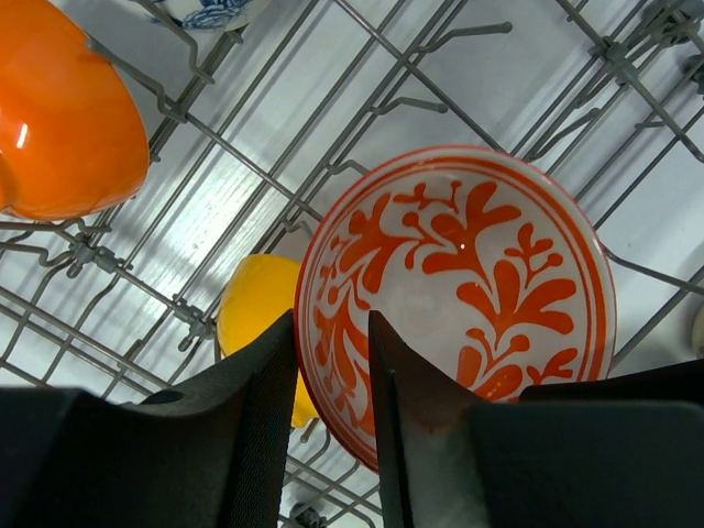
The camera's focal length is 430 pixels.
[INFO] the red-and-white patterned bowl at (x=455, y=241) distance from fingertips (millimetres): 59
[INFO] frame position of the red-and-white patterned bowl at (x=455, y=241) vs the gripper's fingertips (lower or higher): higher
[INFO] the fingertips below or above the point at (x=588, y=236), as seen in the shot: below
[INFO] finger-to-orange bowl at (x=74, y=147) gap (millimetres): 137
